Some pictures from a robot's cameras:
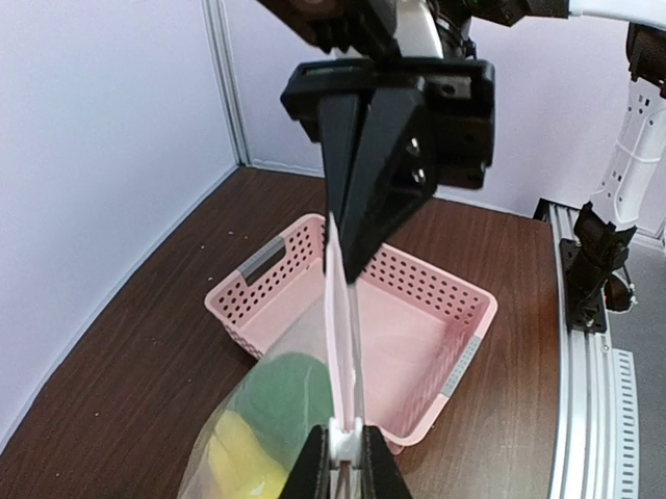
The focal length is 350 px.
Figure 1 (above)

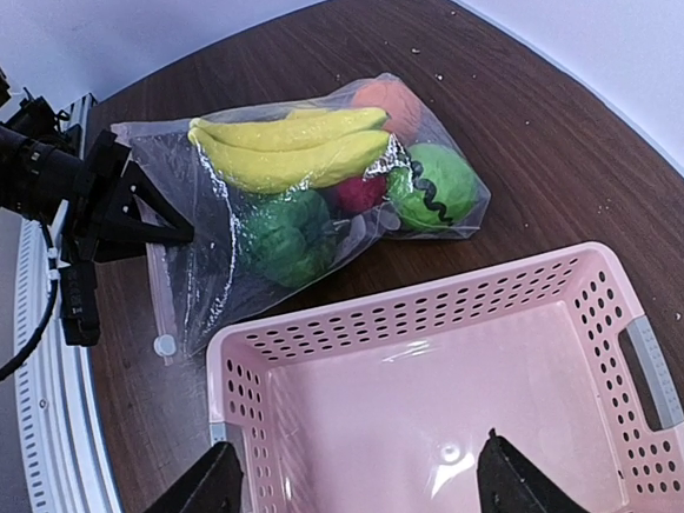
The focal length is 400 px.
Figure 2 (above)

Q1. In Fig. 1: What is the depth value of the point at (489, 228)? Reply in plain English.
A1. The point at (489, 228) is at a depth of 59.7 cm.

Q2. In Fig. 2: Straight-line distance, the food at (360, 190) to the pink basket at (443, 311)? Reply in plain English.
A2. A string stretched from the food at (360, 190) to the pink basket at (443, 311) would measure 11.6 cm.

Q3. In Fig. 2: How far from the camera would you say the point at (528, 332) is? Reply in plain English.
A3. Looking through the camera, the point at (528, 332) is about 30.6 cm away.

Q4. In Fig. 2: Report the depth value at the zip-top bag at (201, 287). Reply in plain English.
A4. Looking through the camera, the zip-top bag at (201, 287) is about 30.3 cm away.

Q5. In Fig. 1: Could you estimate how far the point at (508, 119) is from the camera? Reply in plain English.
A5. Seen from the camera, the point at (508, 119) lies at a depth of 56.2 cm.

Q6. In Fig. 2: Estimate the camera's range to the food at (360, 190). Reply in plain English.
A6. Measured from the camera, the food at (360, 190) is 32.0 cm away.

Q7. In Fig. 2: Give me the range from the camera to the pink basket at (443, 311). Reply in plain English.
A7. The picture puts the pink basket at (443, 311) at a depth of 28.4 cm.

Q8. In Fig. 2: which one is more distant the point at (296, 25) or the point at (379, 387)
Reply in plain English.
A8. Looking at the point at (296, 25) and the point at (379, 387), the one further back is the point at (296, 25).

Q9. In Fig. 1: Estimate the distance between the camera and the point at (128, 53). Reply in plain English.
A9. The point at (128, 53) is at a depth of 45.2 cm.

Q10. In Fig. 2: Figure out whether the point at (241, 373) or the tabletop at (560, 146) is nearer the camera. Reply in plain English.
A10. Weighing the tabletop at (560, 146) against the point at (241, 373) for camera distance, the nearer is the point at (241, 373).

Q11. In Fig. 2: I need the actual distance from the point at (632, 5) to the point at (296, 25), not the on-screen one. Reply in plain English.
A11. The Euclidean distance from the point at (632, 5) to the point at (296, 25) measures 54.4 cm.

